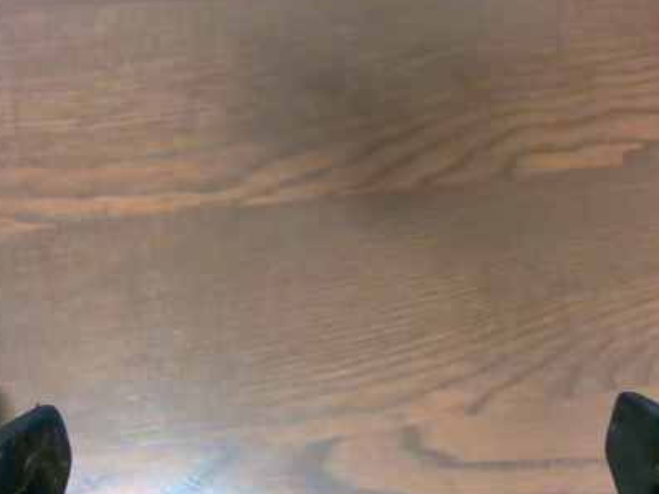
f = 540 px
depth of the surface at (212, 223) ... 0.407 m.
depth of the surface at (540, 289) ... 0.416 m.
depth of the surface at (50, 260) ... 0.390 m.
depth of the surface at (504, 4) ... 0.478 m.
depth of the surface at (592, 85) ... 0.464 m.
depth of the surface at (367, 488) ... 0.372 m.
